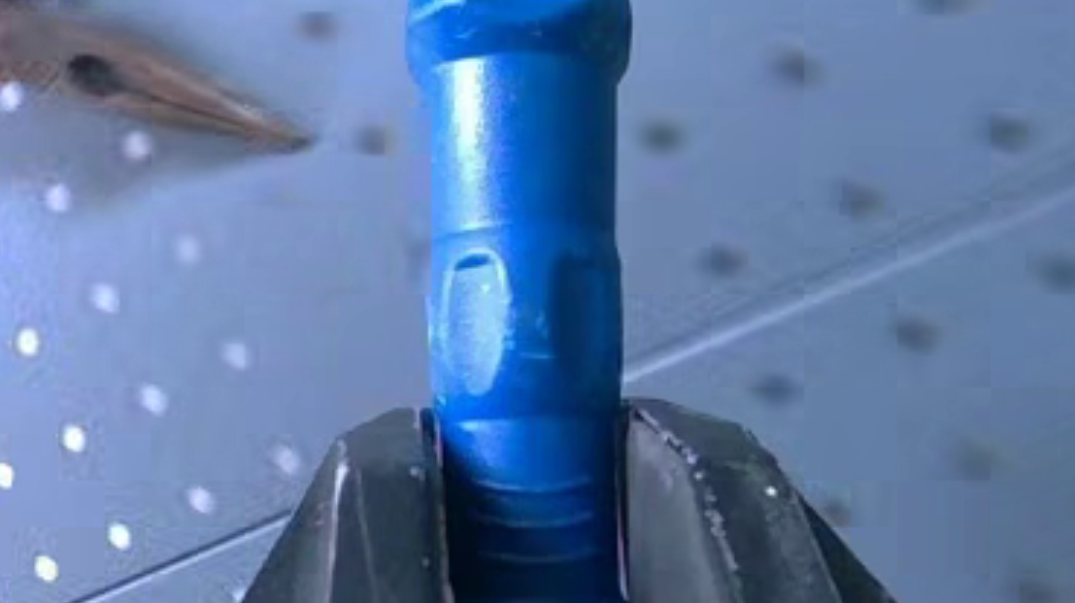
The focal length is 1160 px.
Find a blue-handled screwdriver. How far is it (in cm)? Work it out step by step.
Pixel: (517, 138)
Edge pixels: (434, 371), (620, 370)
Apparent span = sqrt((620 - 434)^2 + (371 - 370)^2) = 186 px
Real span ≈ 1.6 cm
Distance from the camera = focal length * real span / apparent span = 1160 * 1.6 / 186 = 10.0 cm
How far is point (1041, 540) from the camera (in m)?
0.186
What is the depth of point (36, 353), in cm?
26.2
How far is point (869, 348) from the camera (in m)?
0.191
